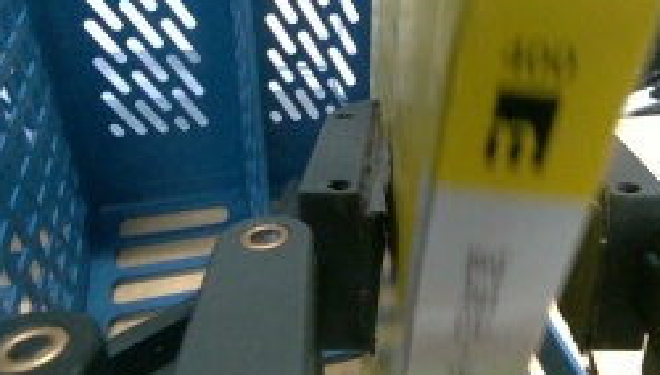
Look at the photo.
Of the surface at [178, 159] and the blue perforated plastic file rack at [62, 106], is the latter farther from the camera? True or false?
False
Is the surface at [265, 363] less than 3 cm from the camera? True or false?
False
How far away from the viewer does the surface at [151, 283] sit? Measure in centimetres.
I'd say 31.1 cm.
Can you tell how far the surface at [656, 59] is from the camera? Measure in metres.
Looks like 1.717 m.
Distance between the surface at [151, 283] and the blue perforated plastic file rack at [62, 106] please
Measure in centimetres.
Approximately 9.7 cm.
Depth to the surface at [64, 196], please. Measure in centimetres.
Roughly 28.1 cm.
